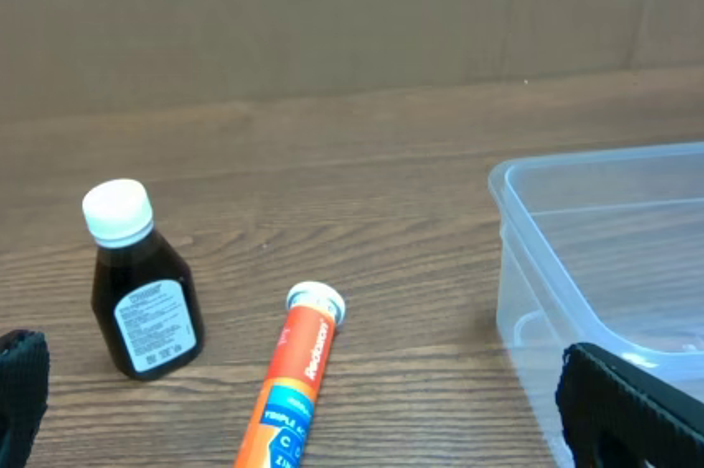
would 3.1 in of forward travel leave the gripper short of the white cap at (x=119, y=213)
yes
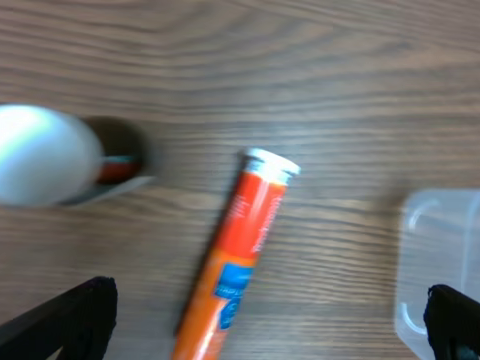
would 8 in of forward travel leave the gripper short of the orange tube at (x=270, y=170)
no
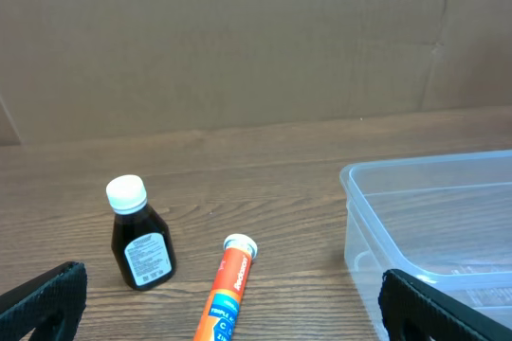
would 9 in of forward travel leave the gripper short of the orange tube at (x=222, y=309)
no
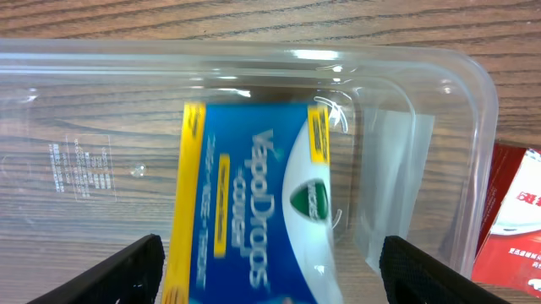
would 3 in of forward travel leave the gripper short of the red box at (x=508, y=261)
no
